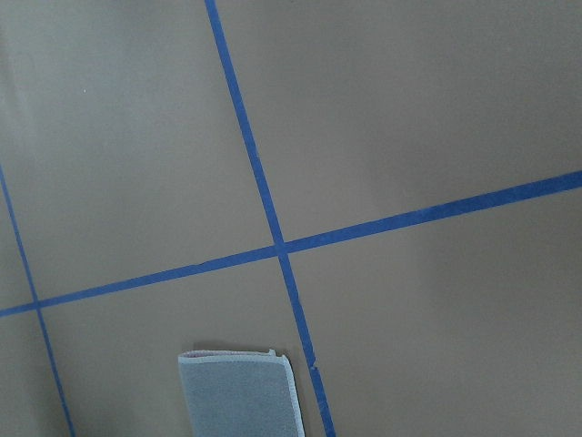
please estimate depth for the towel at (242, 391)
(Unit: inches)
It's roughly 15.7 in from the lens.
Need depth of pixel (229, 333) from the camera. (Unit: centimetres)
I'd estimate 40.1 cm.
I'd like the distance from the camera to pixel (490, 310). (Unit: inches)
Close to 11.4 in.
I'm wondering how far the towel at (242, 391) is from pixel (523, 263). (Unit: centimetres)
Best guess: 26.9 cm.
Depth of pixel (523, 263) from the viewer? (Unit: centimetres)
Estimated at 27.6 cm.
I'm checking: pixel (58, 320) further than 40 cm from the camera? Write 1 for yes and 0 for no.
1
